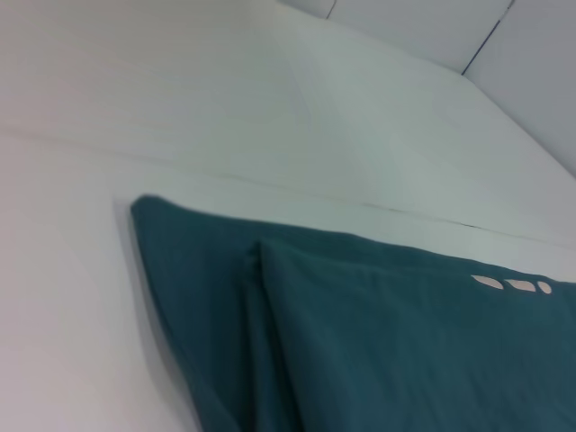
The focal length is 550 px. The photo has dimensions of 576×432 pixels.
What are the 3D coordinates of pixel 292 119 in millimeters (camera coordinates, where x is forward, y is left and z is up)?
(581, -10, 107)

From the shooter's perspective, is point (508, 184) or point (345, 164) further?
point (508, 184)

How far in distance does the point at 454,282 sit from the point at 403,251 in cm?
4.9

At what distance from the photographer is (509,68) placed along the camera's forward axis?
3.714 ft

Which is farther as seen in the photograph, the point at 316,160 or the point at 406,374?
the point at 316,160

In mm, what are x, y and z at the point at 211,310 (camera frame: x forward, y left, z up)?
(302, 39, -50)

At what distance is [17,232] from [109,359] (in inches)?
3.45

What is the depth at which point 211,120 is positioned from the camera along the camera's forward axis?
0.493 meters

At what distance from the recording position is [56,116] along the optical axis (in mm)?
384

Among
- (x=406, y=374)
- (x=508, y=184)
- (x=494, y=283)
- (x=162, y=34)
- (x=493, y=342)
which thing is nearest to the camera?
(x=406, y=374)

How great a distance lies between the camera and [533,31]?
109.7 cm

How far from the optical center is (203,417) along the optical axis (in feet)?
0.834

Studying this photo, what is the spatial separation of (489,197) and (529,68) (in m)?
0.546

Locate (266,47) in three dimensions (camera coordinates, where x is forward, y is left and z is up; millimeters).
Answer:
(726, 20, 228)

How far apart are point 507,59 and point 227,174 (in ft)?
3.008

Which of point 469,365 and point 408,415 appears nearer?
point 408,415

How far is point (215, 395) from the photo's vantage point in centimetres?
26.1

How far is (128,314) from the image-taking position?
0.921ft

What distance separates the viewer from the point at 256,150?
48.7cm

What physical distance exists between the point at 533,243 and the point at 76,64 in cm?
51.7

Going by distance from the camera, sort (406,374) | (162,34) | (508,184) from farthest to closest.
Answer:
(508,184) > (162,34) > (406,374)

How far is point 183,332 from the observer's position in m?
0.282

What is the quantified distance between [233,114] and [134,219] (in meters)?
0.217
